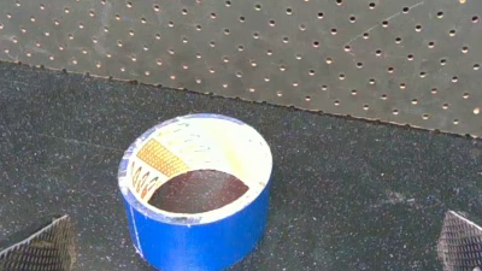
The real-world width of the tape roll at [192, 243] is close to 0.08 meters.
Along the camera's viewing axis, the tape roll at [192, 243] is 0.21 meters out.
